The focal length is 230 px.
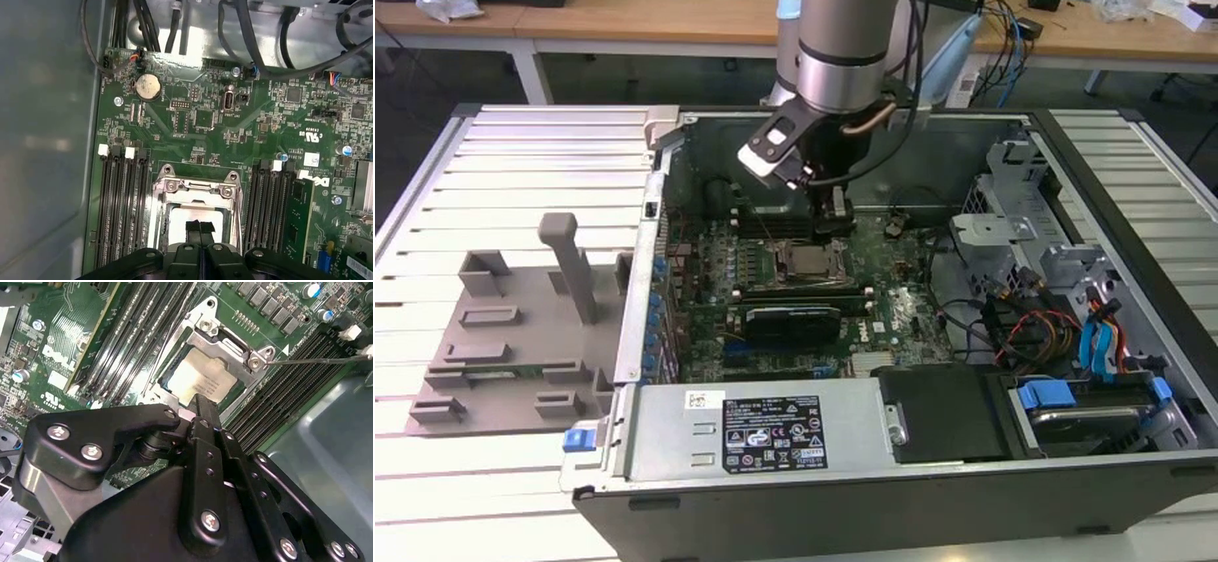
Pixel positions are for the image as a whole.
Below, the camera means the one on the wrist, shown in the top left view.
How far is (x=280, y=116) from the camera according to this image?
0.199 meters

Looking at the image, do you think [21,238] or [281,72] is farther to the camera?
[281,72]

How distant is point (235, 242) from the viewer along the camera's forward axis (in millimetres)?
198

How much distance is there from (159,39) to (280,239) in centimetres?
20.8

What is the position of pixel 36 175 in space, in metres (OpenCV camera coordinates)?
(-0.080, 0.018, 0.122)

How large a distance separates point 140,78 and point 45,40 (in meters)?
0.080

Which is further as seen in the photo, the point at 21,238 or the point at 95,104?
the point at 95,104

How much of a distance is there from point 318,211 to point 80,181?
20.4cm

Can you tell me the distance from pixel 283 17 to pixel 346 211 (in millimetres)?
183

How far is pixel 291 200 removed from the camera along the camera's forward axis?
7.52 inches

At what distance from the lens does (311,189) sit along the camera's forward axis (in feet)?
0.548

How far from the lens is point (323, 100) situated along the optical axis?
19.9 centimetres

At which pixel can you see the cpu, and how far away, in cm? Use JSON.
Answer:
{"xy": [176, 224], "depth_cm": 18.8}

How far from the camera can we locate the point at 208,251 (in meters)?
0.113

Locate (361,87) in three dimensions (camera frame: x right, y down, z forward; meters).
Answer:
(0.153, -0.049, 0.200)

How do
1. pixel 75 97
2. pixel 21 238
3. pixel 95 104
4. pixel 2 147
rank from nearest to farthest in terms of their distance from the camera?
pixel 2 147, pixel 21 238, pixel 75 97, pixel 95 104

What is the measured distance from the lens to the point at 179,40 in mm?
210

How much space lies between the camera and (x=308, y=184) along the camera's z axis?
0.565ft
